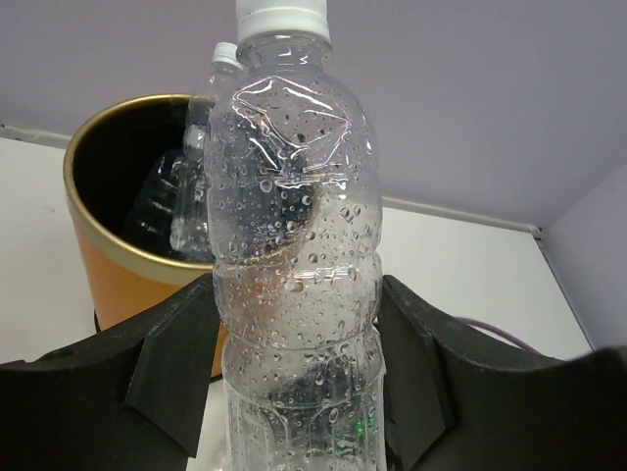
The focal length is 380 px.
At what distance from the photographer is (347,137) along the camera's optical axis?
0.12 m

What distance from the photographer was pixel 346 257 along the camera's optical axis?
0.406 feet

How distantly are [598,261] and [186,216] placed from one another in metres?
0.86

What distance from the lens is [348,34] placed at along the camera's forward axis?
56.3 cm

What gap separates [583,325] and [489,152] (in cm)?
41.8

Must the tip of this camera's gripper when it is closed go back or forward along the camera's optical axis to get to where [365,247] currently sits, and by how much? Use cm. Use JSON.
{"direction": "back", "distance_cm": 2.0}

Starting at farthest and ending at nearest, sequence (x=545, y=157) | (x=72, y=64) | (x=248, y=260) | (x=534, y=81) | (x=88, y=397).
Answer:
(x=545, y=157)
(x=534, y=81)
(x=72, y=64)
(x=248, y=260)
(x=88, y=397)

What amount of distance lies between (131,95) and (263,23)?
0.59m

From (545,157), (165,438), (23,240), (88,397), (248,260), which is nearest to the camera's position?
(88,397)

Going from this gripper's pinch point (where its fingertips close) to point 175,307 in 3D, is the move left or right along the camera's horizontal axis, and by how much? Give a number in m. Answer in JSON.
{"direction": "left", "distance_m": 0.034}

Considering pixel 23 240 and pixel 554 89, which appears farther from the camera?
pixel 554 89

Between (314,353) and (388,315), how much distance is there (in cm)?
2.9

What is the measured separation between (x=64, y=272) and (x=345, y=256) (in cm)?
52.4

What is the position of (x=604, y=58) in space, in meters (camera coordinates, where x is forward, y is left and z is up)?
(0.616, -0.469, 0.296)

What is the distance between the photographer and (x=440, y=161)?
0.76 metres

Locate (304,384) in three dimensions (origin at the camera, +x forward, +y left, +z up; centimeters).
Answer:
(12.4, 0.4, -4.6)

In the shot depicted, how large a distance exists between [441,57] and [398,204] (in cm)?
31.2

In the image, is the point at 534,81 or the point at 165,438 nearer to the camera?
the point at 165,438

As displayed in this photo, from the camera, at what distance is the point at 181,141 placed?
427 mm

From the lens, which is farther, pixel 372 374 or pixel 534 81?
pixel 534 81

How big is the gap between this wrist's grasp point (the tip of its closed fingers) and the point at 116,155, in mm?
312

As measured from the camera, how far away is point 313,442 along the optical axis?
0.419 feet

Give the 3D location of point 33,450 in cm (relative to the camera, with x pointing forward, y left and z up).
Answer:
(5.4, 4.0, -3.0)

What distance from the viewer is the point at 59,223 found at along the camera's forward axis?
21.77 inches

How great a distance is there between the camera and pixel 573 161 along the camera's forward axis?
78.6 cm

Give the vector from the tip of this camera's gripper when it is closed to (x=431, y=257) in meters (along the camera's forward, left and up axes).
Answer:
(0.613, -0.235, -0.017)

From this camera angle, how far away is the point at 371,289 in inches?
5.20
